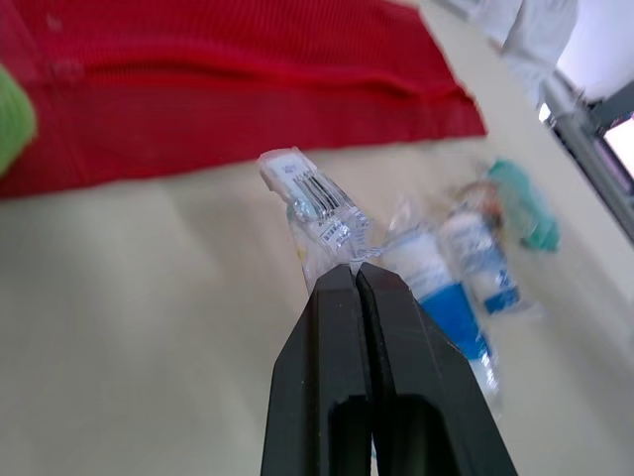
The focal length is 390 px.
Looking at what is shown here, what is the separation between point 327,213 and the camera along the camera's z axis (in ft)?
0.369

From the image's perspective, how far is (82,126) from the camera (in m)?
0.133

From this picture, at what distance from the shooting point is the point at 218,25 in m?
0.204

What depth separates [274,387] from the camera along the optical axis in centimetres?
6.2

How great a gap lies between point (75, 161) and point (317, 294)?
0.102 meters

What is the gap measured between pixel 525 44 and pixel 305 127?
867 millimetres

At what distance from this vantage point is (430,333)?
6.8 centimetres

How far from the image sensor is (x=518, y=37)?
0.846 meters

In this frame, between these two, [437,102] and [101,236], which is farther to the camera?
[437,102]

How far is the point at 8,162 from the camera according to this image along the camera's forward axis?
105 mm

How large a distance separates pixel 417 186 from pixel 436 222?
0.102 feet

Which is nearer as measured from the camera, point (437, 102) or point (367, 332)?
point (367, 332)

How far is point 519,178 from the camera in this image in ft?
1.098

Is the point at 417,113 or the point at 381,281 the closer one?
the point at 381,281

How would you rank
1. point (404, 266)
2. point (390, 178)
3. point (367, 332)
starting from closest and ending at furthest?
1. point (367, 332)
2. point (404, 266)
3. point (390, 178)

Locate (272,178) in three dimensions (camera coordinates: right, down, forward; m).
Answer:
(-0.014, -0.018, 0.115)

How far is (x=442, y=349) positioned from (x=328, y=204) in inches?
2.34

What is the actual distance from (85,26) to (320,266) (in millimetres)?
135

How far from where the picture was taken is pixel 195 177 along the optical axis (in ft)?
0.526

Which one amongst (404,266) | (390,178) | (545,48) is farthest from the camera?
(545,48)

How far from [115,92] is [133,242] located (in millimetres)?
61

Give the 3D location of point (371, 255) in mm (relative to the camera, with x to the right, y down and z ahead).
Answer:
(15, 5, 112)

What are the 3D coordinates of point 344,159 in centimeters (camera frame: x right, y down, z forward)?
(1.6, -4.9, 24.0)
